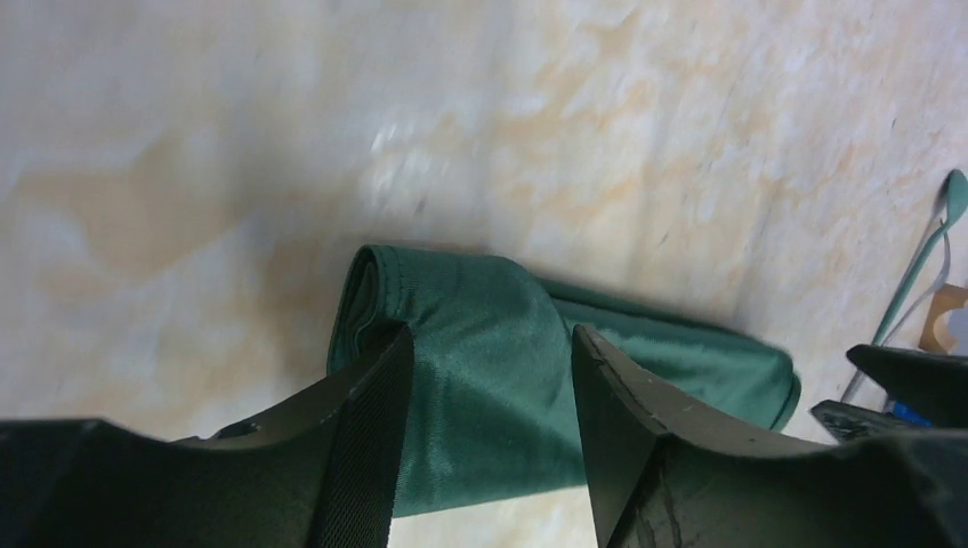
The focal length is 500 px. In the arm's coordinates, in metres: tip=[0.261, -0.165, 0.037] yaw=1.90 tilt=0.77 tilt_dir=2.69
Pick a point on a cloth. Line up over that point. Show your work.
Cloth: pixel (492, 442)
Spot straight below the gripper: (481, 330)
Error right in the image ≈ 0.007 m
Error up in the image ≈ -0.047 m
Image right, in the arm's axes = (cos(yaw), sin(yaw)) = (cos(1.90), sin(1.90)) = (-0.323, 0.946)
Image up, in the arm's axes = (-sin(yaw), cos(yaw)) = (-0.946, -0.323)
Move = error right × image right + error up × image up = 0.007 × (-0.323, 0.946) + (-0.047) × (-0.946, -0.323) = (0.042, 0.022) m
Goal = tip + move = (0.261, -0.165) + (0.042, 0.022) = (0.303, -0.143) m
Length of the move = √(0.042² + 0.022²) = 0.047 m
Lined up before moving (within 0.02 m)? 0.047 ≥ 0.02, so no
